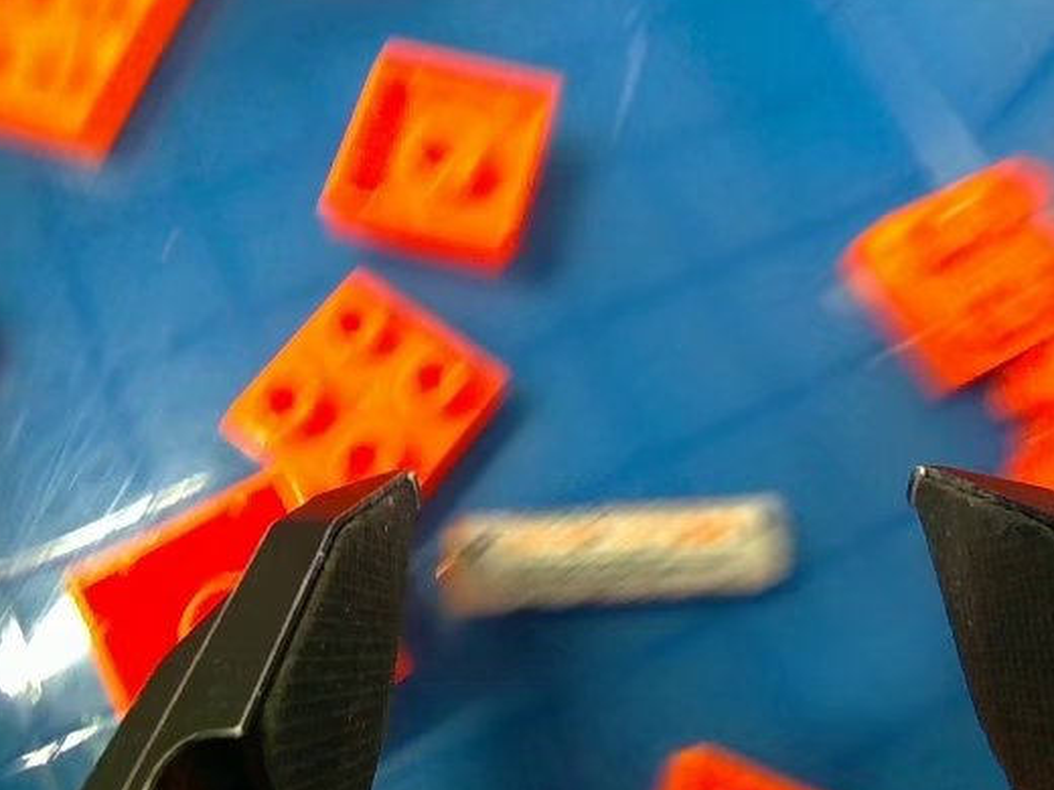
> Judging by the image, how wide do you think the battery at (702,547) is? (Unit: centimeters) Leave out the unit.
1.5
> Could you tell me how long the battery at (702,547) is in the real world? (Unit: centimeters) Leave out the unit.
5.6
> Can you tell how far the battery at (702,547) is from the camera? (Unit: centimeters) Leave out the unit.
12.4
